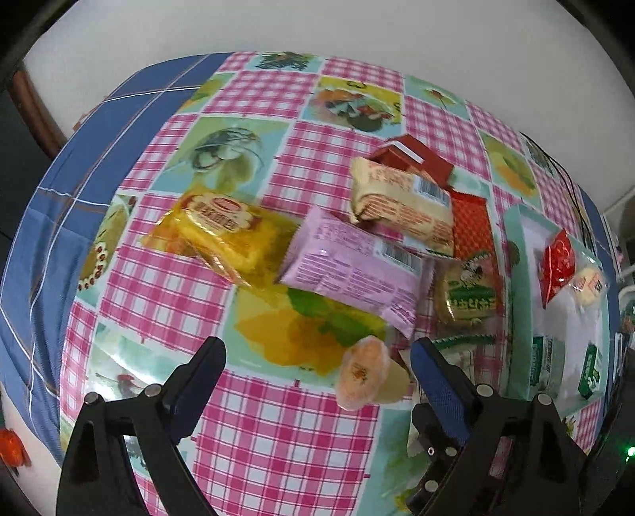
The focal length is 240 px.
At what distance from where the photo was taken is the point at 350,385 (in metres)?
0.136

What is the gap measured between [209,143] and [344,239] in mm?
186

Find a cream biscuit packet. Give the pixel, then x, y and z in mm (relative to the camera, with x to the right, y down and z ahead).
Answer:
[401,203], at (61, -50, 163)

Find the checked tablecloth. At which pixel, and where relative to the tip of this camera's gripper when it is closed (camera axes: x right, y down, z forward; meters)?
(278, 437), offset (-0.026, 0.077, 0.007)

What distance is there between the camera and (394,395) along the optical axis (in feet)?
0.410

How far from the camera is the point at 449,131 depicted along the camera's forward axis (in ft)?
0.818

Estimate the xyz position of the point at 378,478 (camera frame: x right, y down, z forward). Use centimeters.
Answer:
(4.5, 15.1, 12.8)

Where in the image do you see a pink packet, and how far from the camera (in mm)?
(353,274), 140 mm

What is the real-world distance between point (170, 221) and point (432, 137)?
29.0 centimetres

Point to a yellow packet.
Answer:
(222, 234)

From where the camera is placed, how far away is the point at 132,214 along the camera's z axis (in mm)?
181

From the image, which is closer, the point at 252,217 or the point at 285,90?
the point at 252,217

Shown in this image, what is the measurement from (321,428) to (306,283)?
0.327 ft

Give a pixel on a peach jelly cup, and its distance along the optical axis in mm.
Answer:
(363,373), 132 mm

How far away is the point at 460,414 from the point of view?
62mm

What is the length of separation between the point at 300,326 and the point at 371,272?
6.2 cm

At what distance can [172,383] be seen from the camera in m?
0.069

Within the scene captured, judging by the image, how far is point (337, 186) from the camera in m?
0.206

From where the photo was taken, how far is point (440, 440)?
3.94 inches

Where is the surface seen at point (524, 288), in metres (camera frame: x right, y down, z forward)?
(0.197, 0.015, 0.169)

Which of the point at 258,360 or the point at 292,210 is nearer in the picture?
the point at 258,360

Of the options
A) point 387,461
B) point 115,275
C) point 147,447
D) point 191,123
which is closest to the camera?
point 147,447
